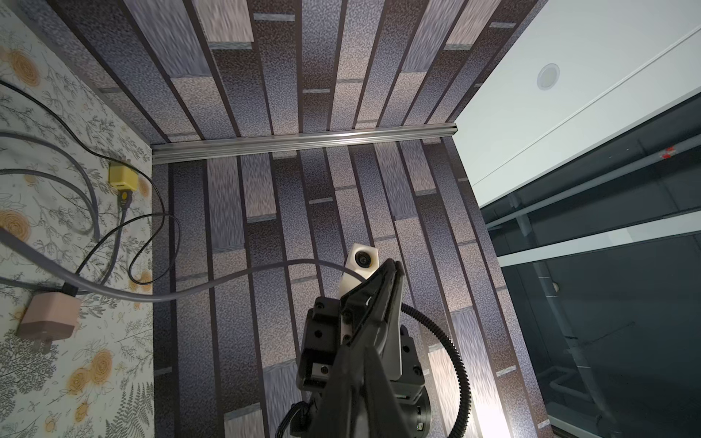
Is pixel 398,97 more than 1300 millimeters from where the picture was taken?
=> nope
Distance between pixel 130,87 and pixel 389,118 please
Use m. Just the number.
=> 0.643
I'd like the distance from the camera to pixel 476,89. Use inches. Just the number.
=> 30.5
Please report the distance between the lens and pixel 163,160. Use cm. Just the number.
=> 67.2
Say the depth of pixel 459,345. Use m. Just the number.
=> 0.689
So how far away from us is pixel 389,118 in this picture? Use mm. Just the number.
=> 800
